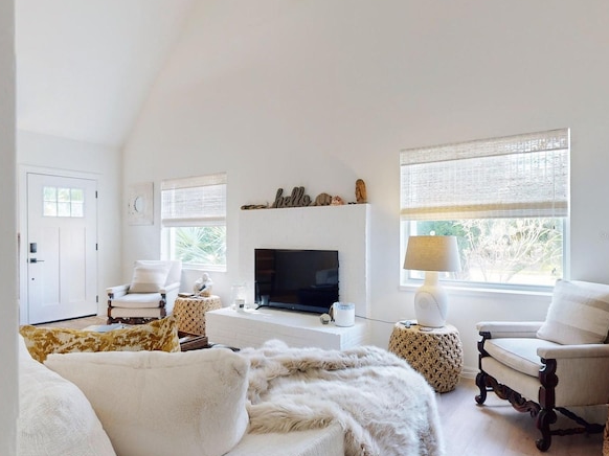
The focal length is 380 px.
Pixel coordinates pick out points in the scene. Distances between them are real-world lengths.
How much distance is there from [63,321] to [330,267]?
3939 mm

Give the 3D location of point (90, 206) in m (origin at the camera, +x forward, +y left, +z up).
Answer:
(5.61, 3.13, 0.31)

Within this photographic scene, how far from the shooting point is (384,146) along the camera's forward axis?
11.9 ft

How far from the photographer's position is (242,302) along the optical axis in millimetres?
4110

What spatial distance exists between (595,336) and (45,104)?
600 centimetres

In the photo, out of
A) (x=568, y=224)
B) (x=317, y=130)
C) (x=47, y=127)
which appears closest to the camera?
(x=568, y=224)

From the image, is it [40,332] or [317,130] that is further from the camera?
[317,130]

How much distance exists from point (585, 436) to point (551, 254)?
1.29 metres

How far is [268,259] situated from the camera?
13.8ft

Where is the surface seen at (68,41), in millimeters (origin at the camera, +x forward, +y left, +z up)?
(4323, 2643, 2090)

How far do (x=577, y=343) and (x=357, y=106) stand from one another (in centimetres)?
266

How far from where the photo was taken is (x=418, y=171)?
3.47 m

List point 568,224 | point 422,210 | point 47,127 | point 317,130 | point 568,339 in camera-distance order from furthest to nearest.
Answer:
1. point 47,127
2. point 317,130
3. point 422,210
4. point 568,224
5. point 568,339

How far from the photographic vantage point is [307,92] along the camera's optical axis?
13.5 feet

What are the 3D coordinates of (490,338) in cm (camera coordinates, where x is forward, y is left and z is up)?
(264, -129, -77)

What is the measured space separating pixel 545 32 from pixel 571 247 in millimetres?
1627

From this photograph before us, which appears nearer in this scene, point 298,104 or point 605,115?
point 605,115

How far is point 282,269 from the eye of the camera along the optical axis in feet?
13.4

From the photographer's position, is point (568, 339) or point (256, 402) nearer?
point (256, 402)

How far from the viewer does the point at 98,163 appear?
573 cm

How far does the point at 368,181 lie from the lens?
146 inches

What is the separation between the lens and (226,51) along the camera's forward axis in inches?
186

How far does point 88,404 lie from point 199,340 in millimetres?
2246
